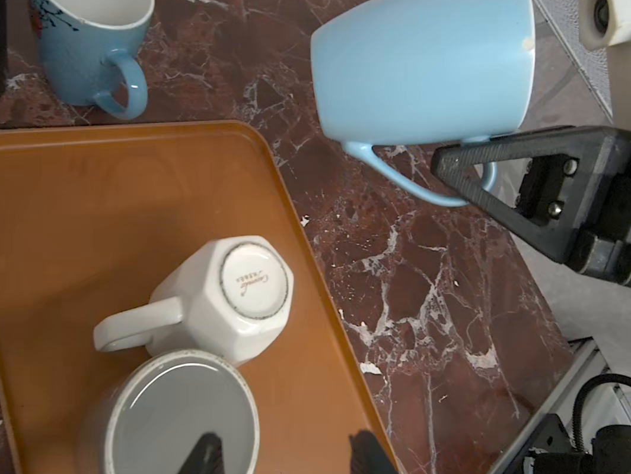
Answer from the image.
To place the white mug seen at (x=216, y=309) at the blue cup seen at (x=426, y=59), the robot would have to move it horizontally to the right in the image.
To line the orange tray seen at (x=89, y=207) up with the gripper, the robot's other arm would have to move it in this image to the right.
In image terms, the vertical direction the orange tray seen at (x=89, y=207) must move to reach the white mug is down.
